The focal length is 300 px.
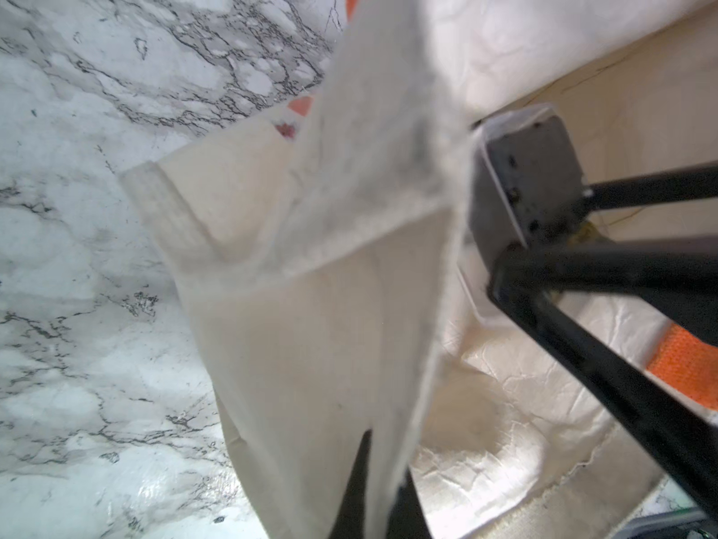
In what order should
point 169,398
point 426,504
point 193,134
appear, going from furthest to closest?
point 193,134 > point 169,398 > point 426,504

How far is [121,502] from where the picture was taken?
0.651ft

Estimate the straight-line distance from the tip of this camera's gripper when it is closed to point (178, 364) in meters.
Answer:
0.182

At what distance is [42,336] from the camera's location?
7.85 inches

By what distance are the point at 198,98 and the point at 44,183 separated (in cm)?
11.5

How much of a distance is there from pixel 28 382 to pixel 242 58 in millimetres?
262

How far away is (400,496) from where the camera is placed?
6.6 centimetres

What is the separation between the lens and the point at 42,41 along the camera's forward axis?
222mm

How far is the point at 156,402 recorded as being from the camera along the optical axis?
8.33 inches

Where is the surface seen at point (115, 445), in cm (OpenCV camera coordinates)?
(-15.7, 10.7, 20.2)

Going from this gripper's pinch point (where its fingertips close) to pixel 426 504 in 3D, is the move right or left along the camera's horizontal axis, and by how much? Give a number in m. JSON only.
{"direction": "right", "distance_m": 0.037}

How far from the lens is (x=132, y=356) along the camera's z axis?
211mm

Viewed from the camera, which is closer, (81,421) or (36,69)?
(81,421)

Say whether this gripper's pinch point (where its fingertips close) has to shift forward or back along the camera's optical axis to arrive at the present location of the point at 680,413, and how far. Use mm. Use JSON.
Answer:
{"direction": "back", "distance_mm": 31}

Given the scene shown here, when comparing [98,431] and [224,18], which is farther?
[224,18]

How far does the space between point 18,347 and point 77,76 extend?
0.572 feet

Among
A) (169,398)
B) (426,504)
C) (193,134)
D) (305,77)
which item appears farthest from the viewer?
(305,77)

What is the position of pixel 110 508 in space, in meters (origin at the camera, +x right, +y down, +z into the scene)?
(-0.157, 0.141, 0.196)

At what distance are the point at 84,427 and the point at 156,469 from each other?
0.050 meters

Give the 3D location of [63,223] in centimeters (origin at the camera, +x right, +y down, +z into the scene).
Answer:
(-19.5, -2.8, 21.1)

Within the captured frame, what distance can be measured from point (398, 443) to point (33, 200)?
0.269 meters

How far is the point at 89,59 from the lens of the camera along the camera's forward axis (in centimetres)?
22.9

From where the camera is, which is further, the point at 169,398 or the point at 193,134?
the point at 193,134

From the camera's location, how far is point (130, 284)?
0.217 meters

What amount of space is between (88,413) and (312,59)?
0.309 meters

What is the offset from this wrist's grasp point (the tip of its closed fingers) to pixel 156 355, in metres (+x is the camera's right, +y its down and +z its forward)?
(-0.145, 0.004, 0.121)

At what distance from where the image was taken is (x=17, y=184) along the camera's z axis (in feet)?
0.679
